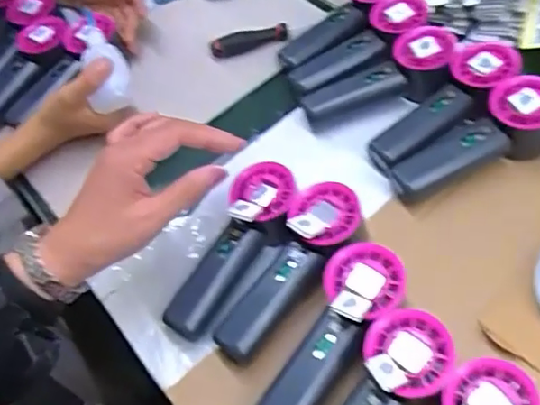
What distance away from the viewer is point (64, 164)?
60.8cm

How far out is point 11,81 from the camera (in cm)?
65.4

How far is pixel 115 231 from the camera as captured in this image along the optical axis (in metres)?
0.41

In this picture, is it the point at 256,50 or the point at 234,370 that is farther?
the point at 256,50

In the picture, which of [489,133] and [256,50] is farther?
[256,50]

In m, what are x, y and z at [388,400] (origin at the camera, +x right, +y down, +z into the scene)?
(0.078, 0.129, 0.382)

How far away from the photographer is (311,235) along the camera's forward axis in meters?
0.44

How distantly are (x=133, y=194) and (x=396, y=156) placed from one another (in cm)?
23.6

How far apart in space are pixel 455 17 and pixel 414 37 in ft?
0.30

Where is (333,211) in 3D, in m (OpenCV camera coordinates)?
(0.050, 0.007, 0.460)

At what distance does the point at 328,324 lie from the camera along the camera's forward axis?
1.377ft

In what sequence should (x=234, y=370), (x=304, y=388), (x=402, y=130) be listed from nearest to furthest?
(x=304, y=388)
(x=234, y=370)
(x=402, y=130)

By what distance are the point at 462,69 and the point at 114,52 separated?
331mm

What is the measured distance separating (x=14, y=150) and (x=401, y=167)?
1.279 feet

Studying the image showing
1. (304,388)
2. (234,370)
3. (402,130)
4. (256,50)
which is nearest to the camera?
(304,388)

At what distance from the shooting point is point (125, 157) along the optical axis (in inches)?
16.38

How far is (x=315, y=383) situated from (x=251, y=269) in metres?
0.10

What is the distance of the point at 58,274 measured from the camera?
0.42 m

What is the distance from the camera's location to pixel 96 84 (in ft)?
1.80

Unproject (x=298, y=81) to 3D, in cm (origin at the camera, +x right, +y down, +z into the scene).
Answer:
(2.9, -12.3, 59.0)

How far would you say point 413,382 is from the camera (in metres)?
0.38

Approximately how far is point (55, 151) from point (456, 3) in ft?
1.46

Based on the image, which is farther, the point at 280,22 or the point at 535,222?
the point at 280,22
